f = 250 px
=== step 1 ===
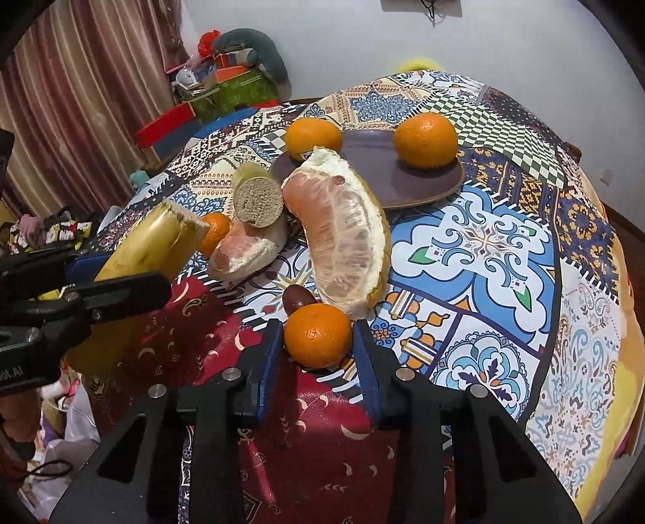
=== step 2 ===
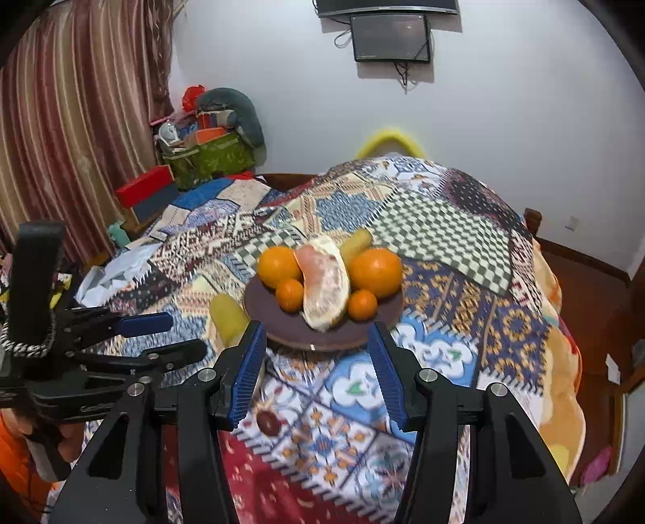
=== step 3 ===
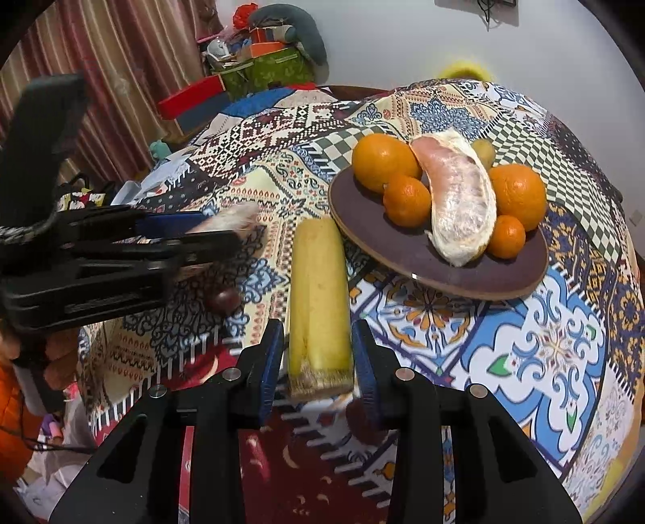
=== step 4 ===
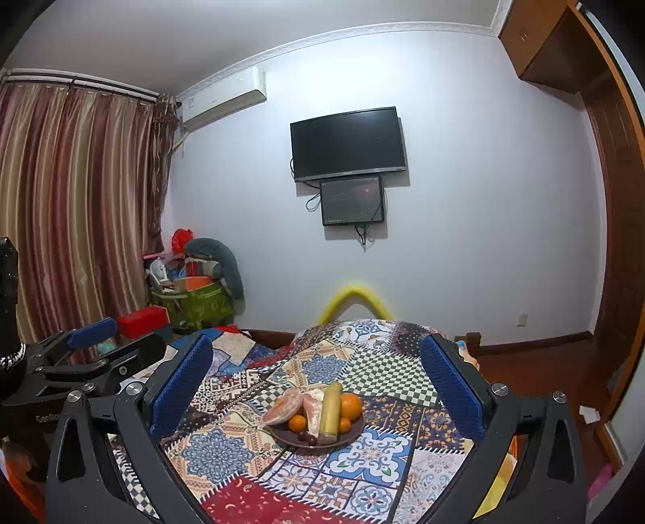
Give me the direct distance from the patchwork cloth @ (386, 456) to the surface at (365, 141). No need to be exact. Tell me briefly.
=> 153 cm or so.
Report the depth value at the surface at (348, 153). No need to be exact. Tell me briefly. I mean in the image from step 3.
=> Estimated at 24 cm.
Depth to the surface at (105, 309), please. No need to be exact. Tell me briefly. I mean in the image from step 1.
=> It's roughly 7 cm from the lens.
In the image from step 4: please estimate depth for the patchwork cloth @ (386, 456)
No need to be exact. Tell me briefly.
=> 32 cm or so.
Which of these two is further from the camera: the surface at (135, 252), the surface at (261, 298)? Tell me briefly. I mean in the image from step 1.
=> That would be the surface at (261, 298).
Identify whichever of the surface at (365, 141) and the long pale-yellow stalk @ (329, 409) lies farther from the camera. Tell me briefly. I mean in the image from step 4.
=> Farther: the surface at (365, 141)
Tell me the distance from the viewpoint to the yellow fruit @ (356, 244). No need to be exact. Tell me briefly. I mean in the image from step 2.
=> It's 34 cm away.
